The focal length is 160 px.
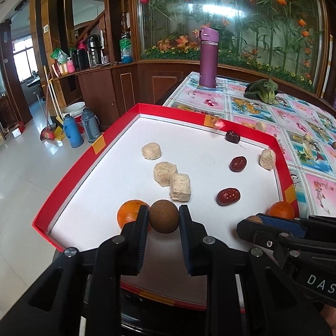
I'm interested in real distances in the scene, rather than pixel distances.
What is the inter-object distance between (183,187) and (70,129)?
1567 millimetres

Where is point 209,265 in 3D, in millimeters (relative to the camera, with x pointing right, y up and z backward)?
(20, -46, -64)

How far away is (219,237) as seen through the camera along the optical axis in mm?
138

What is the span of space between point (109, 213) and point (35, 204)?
4.401 feet

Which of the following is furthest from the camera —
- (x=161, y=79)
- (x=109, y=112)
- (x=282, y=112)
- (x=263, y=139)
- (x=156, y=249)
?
(x=109, y=112)

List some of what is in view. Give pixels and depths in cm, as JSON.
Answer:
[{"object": "red tray", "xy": [66, 181], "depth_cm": 15.1}]

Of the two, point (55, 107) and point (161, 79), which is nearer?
point (161, 79)

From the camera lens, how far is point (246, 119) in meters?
0.327

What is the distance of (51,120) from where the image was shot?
1698 millimetres

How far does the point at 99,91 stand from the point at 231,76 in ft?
3.919

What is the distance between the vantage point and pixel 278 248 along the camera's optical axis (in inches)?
2.91

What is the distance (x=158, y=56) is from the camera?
115.4cm

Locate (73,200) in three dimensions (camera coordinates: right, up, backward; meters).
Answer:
(-0.111, -0.038, -0.159)

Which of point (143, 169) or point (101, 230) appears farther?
point (143, 169)

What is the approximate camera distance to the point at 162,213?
10.6 cm

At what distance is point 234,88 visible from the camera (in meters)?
0.506

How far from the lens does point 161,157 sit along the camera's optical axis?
8.42 inches

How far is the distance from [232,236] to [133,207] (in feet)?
0.329
